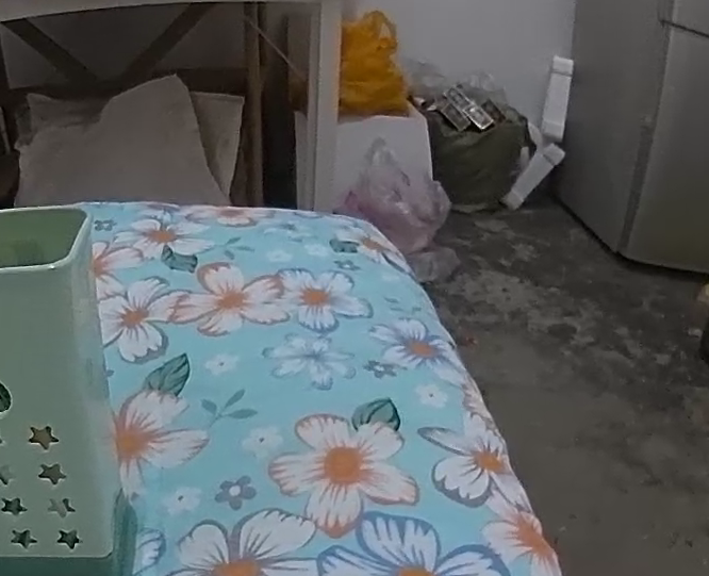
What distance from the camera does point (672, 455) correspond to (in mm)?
1119

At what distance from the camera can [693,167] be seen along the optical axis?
1.711 meters

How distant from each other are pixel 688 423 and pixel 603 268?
2.287 ft

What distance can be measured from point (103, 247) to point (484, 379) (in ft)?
3.085

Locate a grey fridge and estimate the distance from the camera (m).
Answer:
[704,12], 1.501 m

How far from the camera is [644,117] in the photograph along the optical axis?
1.707 metres

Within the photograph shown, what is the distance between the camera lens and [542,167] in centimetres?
210.3

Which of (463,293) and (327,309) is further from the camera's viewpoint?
(463,293)

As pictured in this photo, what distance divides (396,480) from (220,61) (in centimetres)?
176.4

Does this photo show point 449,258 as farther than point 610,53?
No

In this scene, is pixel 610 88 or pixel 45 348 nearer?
pixel 45 348

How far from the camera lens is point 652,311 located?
1.649 meters

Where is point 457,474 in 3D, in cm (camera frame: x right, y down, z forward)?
(5.1, 8.6, 30.2)

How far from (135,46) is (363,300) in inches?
64.85

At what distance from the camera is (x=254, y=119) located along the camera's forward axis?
1.576 meters

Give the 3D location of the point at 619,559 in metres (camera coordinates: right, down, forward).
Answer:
(0.416, 0.376, 0.874)

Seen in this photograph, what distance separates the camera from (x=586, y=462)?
3.507ft

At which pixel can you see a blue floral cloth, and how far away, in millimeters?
[315,523], 261 millimeters

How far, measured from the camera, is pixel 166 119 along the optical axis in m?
1.436
